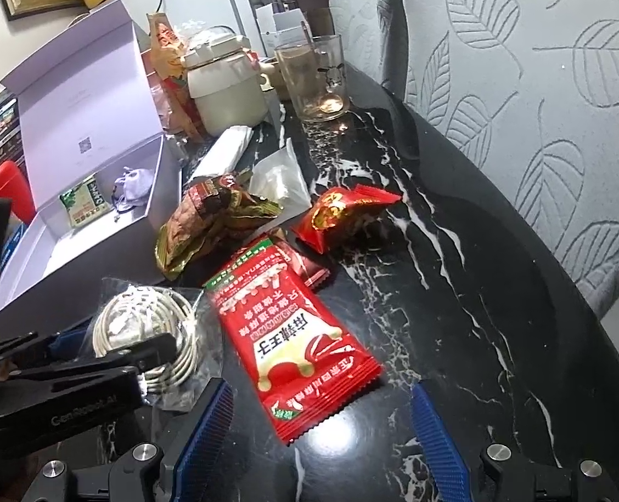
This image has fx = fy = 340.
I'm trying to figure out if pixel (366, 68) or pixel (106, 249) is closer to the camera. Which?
Pixel (106, 249)
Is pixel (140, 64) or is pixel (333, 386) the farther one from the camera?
Pixel (140, 64)
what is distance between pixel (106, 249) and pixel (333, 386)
19 centimeters
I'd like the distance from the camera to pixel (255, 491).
13 centimeters
